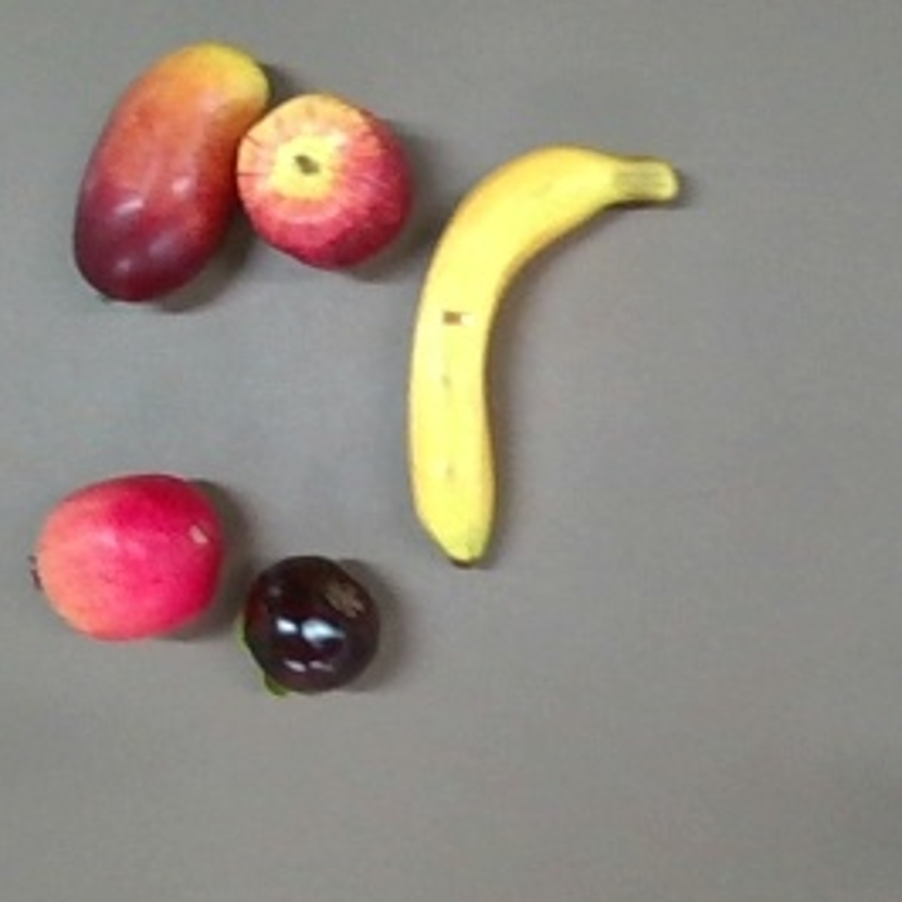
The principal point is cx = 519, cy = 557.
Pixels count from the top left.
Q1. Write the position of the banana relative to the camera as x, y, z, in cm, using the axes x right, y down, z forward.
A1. 1.0, -15.1, 54.9

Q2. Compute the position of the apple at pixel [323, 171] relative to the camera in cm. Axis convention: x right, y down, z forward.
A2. -8.0, -15.8, 53.7

